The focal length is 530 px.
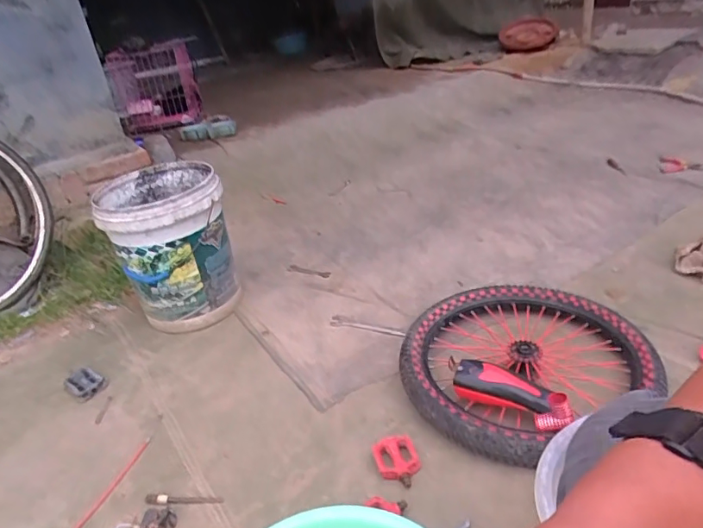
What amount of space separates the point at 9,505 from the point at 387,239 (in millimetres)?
1150

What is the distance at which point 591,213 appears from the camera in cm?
150.5

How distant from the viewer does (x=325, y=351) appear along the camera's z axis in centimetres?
123.9

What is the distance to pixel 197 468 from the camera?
973mm

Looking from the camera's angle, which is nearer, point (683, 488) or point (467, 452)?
point (683, 488)

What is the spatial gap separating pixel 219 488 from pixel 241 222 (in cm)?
106.9

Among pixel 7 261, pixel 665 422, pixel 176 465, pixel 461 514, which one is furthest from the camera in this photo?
pixel 7 261

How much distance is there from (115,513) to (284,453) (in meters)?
0.302

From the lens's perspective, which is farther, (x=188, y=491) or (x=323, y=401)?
(x=323, y=401)

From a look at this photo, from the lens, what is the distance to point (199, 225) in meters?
1.251

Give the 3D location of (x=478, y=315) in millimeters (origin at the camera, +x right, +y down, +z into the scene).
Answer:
(296, 120, 1227)

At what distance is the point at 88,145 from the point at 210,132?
2.250 ft

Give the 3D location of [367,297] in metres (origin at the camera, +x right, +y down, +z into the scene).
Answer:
(0.042, 0.090, 1.419)

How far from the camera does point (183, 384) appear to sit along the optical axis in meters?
1.200

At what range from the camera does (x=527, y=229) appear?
4.920 ft

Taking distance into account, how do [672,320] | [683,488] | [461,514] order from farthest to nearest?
[672,320], [461,514], [683,488]

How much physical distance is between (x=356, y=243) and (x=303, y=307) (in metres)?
0.358

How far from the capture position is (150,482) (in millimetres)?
951

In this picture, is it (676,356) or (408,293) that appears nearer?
(676,356)

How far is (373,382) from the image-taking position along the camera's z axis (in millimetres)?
1128

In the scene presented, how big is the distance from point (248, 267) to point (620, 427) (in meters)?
1.414

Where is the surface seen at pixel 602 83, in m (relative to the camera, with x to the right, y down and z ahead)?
(0.946, -0.681, 1.979)

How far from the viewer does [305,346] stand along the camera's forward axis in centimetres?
125.9
